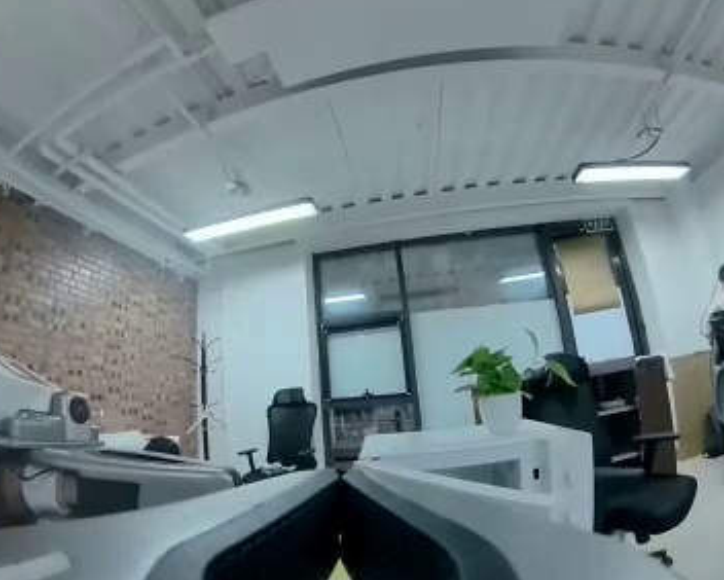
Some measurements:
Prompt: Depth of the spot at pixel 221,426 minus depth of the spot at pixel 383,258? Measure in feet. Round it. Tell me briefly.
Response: Looks like -2 ft.

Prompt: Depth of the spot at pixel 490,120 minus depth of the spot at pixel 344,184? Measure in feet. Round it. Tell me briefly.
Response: Looks like -2 ft.

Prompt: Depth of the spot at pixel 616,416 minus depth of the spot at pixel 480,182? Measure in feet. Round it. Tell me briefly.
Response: Looks like -4 ft.

